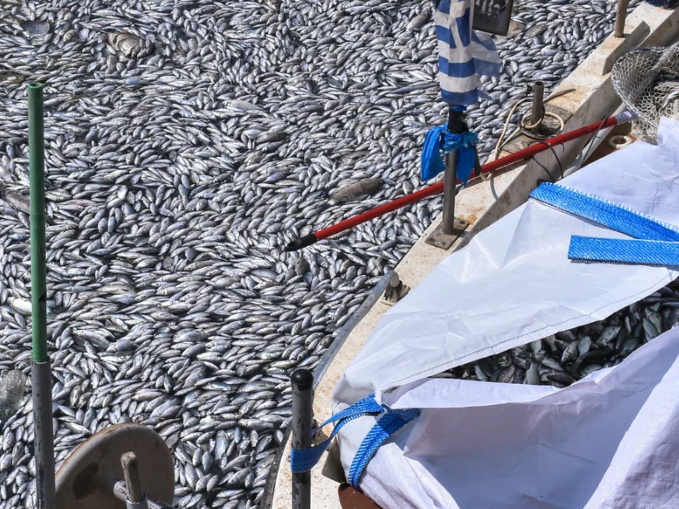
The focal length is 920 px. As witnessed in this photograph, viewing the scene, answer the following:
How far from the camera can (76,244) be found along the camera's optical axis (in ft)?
18.3

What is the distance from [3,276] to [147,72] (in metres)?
2.71

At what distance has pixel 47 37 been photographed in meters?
7.97

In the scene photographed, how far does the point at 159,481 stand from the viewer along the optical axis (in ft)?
11.4

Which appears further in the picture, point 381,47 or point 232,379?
point 381,47

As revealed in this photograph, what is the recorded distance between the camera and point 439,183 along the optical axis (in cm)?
538

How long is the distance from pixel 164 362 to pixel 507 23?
7.85 feet

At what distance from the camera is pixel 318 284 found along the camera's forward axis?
5234 millimetres

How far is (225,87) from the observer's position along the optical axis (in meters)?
7.25

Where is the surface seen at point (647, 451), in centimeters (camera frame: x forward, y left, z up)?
(270, -91, -58)

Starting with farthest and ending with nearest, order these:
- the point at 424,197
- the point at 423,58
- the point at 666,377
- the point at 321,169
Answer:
1. the point at 423,58
2. the point at 321,169
3. the point at 424,197
4. the point at 666,377

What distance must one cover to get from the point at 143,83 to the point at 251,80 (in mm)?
865

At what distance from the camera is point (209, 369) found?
15.3 feet

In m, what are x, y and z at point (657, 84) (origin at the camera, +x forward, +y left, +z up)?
(6.72, -2.33, 1.25)

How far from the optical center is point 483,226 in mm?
5236

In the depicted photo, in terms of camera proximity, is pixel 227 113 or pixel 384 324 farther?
pixel 227 113

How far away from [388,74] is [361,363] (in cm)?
457

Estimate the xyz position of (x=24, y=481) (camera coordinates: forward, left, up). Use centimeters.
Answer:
(416, 143, -103)

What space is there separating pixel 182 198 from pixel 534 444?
3.63 meters

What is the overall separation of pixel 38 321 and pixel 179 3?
6720 millimetres

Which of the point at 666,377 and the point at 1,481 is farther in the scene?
the point at 1,481

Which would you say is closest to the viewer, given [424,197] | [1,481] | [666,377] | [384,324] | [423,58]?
[666,377]

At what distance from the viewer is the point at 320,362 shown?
4.47 m
